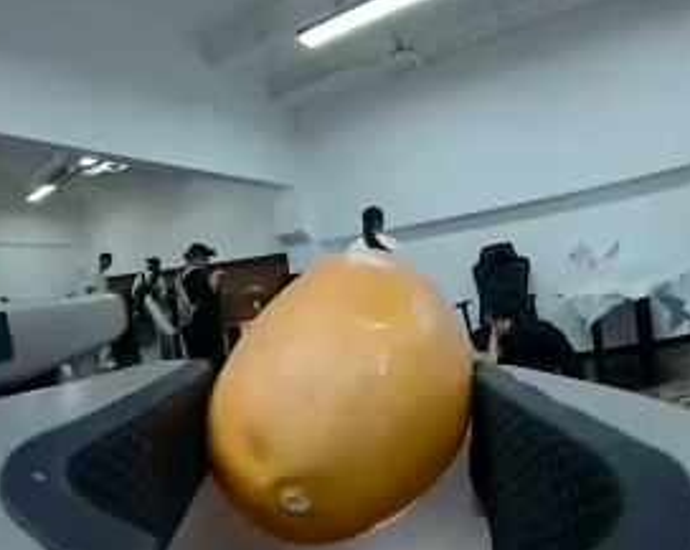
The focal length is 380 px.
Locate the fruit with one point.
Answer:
[341,399]

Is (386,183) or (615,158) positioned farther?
(386,183)

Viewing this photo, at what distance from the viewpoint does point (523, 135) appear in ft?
11.407

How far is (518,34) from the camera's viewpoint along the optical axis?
10.760 ft

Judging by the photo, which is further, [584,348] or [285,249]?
[285,249]

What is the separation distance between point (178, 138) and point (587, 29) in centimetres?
419.1

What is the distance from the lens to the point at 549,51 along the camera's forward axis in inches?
124.63

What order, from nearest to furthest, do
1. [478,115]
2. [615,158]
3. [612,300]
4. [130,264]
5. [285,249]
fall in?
1. [612,300]
2. [615,158]
3. [478,115]
4. [285,249]
5. [130,264]

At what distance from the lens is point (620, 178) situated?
121.70 inches

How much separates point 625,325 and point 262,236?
172.74 inches

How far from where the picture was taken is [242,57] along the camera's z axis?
350.0 centimetres

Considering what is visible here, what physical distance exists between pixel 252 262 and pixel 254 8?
3.352 metres

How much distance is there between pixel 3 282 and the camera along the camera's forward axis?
612.2 cm

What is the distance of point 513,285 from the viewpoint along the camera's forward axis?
352.7 centimetres

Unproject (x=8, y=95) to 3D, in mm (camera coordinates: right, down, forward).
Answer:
(-2388, -1125, 1972)

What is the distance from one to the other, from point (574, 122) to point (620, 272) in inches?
63.31

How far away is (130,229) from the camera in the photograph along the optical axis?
695.1 centimetres

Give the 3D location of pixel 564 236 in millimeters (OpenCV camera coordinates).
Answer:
(2136, -295, 3477)
